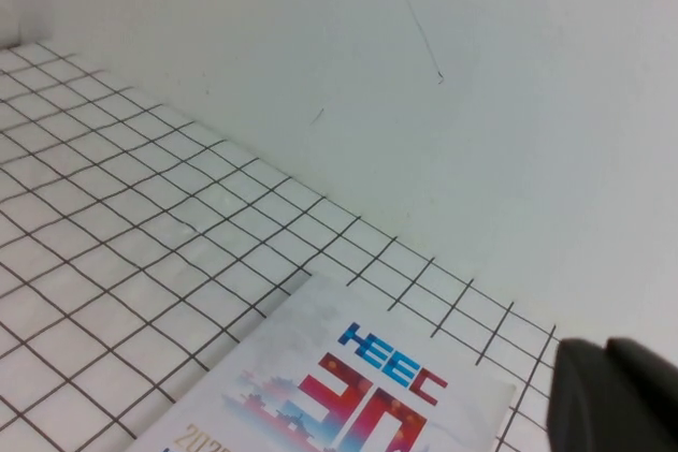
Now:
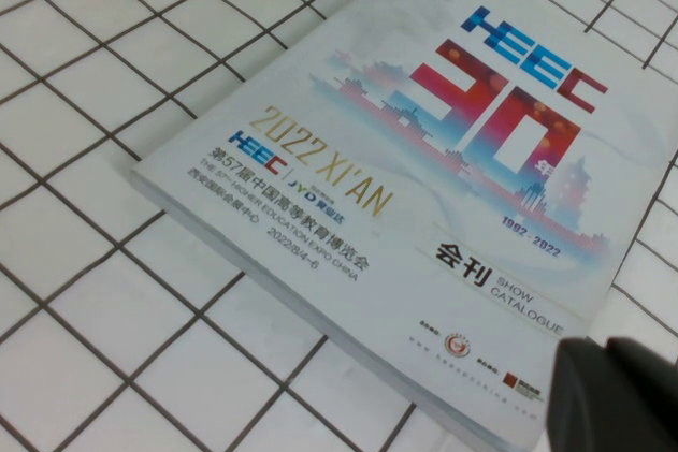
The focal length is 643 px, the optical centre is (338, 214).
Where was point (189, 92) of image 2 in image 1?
[130, 415]
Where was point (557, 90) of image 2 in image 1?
[409, 388]
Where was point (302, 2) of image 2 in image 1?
[220, 329]
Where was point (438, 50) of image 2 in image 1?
[320, 363]
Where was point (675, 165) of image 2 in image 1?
[504, 442]
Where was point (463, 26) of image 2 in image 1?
[339, 340]
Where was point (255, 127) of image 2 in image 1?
[178, 444]
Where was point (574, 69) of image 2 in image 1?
[422, 369]
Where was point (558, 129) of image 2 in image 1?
[409, 421]
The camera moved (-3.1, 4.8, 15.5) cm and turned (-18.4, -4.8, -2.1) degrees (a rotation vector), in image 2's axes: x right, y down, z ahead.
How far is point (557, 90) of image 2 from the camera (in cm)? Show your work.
Match in image 1: (409, 388)
Lens distortion: small
With the camera's turn undone = (409, 388) rotated by (18.4, 4.8, 2.1) degrees = (459, 182)
Parallax in x = 459 - 557 = -98 px
Pixels from centre = 459 - 338 = 121 px
Depth = (focal length × move right - pixels from centre × move ahead) / parallax = (643 × (-3.1) - 121 × 15.5) / (-98) = (-1993.3 - 1875.5) / (-98) = -3868.8 / (-98) = 39.5 cm
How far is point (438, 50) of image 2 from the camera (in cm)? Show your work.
Match in image 1: (320, 363)
Lens distortion: small
With the camera's turn undone = (320, 363) rotated by (18.4, 4.8, 2.1) degrees = (373, 154)
Parallax in y = 154 - 50 = 104 px
Pixels from centre = 154 - 214 = -60 px
Depth = (focal length × move down - pixels from centre × move ahead) / parallax = (643 × 4.8 - (-60) × 15.5) / 104 = (3086.4 - (-930)) / 104 = 4016.4 / 104 = 38.6 cm
